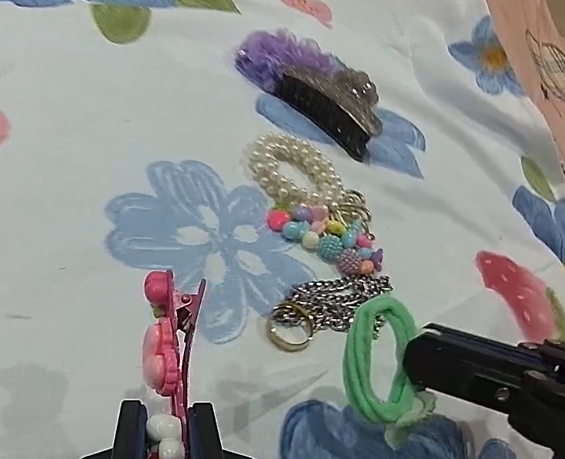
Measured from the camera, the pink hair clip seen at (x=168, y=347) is 12 cm away.
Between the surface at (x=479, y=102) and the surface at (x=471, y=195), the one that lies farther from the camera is the surface at (x=479, y=102).
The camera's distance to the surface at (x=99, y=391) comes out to 16 cm.
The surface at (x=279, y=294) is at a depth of 23 cm.
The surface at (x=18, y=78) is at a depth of 25 cm.
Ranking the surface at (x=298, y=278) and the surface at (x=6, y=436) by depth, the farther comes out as the surface at (x=298, y=278).
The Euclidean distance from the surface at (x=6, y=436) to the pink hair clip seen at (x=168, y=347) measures 7 cm.
